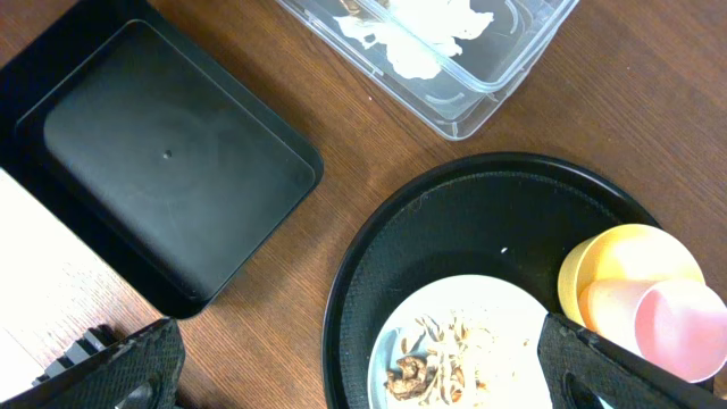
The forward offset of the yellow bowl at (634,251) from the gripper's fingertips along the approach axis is 21.4 cm.
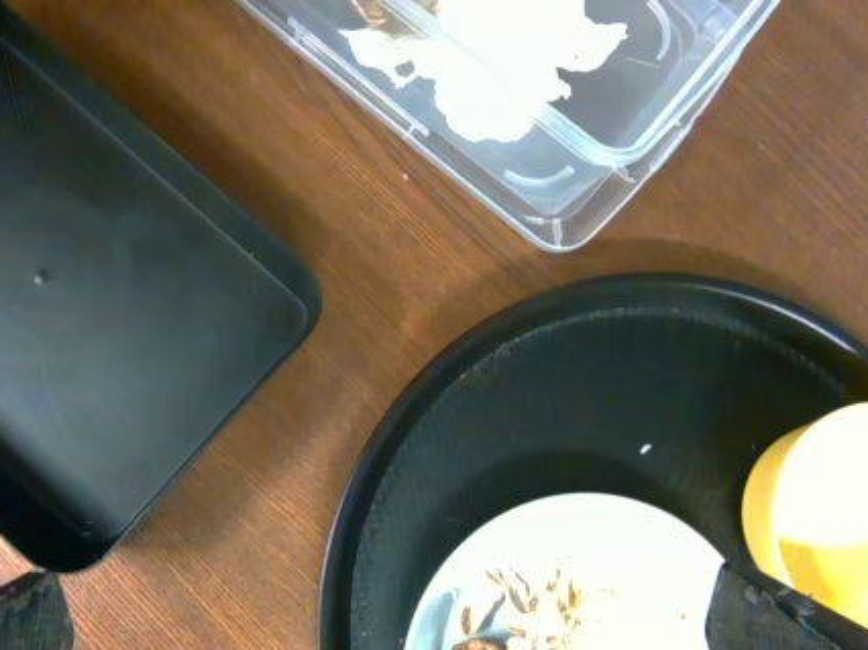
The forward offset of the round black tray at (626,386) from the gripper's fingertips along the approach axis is 25.3 cm.
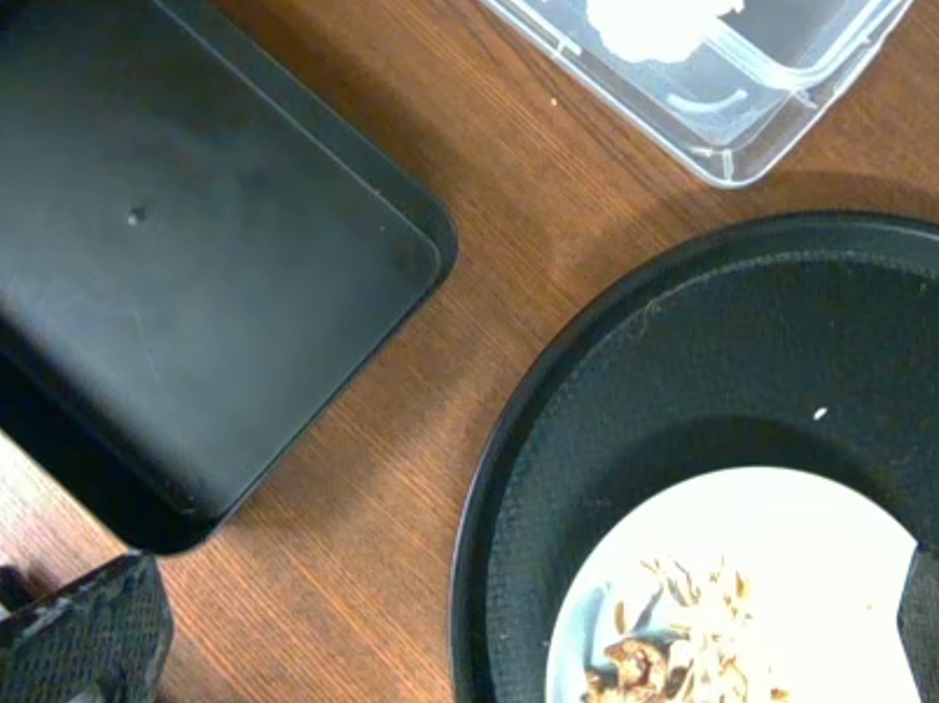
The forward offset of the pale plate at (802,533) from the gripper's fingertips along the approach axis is 19.8 cm.
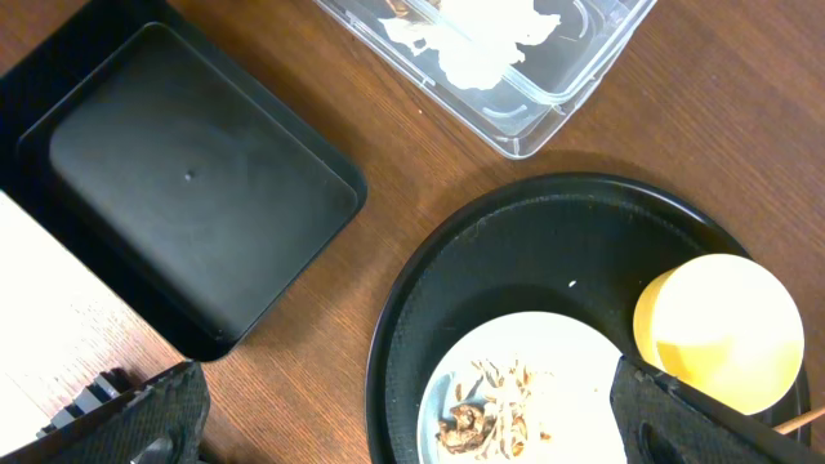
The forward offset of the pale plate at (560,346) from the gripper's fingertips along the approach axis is 19.9 cm.
